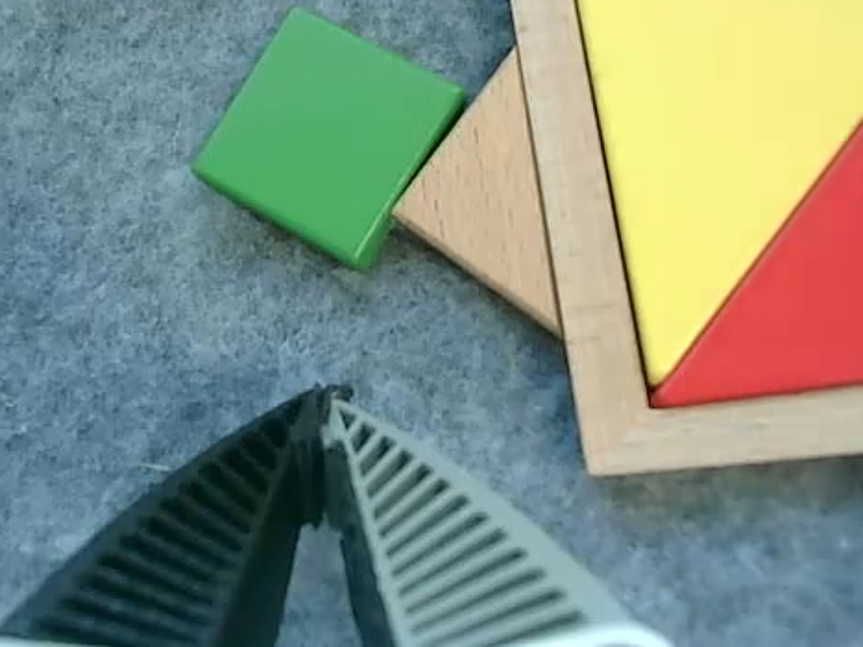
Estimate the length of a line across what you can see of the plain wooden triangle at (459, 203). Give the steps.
True size ≈ 2.4 cm
Edges: (394, 214), (538, 191)
Size in the image = √((538 - 394)² + (214 - 191)²) = 146 px
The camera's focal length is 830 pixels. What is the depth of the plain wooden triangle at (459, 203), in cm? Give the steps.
Distance from the camera = focal length × true size / size in the image = 830 × 2.4 / 146 = 13.6 cm
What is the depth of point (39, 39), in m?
0.179
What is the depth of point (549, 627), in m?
0.084
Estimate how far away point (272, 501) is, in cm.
10.8
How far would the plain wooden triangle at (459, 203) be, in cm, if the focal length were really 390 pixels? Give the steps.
Distance from the camera = focal length × true size / size in the image = 390 × 2.4 / 146 = 6.4 cm
